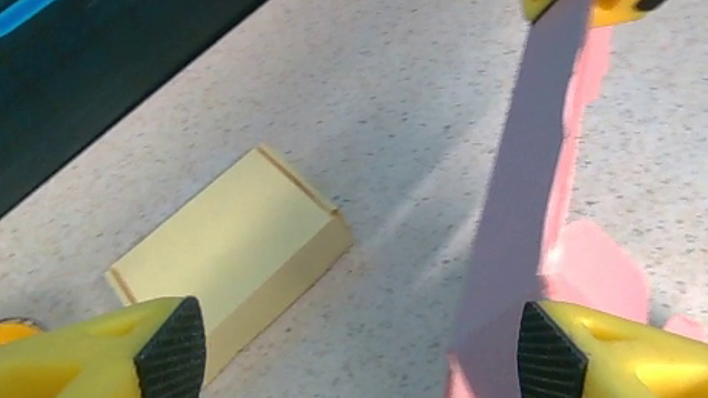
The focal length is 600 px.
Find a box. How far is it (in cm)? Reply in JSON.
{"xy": [248, 246], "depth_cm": 42.6}
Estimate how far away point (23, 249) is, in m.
0.53
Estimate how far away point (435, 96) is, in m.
0.53
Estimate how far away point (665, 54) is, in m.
0.50
